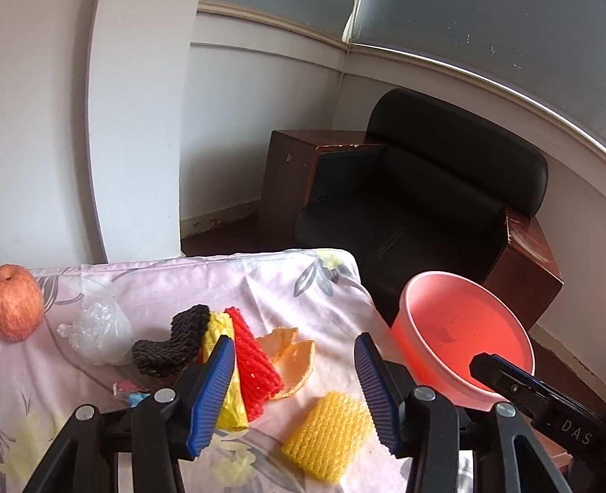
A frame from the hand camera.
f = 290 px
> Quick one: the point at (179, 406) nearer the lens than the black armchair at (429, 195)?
yes
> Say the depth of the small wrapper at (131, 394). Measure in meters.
The small wrapper at (131, 394) sits about 0.160 meters away.
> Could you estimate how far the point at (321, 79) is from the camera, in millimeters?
It's about 1317 millimeters away.
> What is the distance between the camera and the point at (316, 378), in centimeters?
26.1 centimeters.
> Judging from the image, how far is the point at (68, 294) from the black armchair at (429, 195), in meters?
Roughly 1.106 meters.
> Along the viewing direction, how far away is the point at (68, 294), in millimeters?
Somewhere near 254 millimeters.
